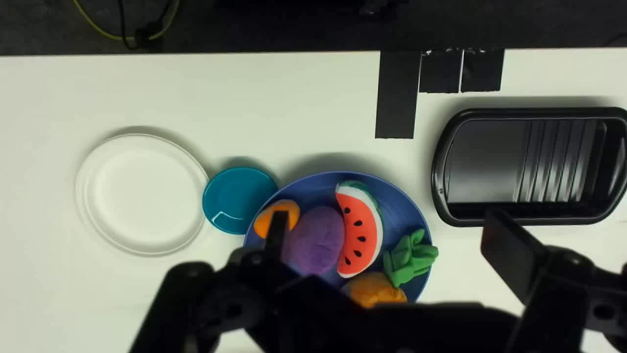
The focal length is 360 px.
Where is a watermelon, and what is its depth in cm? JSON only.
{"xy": [355, 200], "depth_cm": 43.2}
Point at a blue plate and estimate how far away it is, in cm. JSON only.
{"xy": [242, 187], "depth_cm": 46.7}
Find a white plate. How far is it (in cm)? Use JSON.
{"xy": [142, 178], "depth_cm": 46.8}
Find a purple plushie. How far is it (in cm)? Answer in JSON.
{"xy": [314, 240], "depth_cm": 43.1}
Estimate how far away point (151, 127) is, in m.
0.453
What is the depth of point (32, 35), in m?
1.051
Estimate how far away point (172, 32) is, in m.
1.043
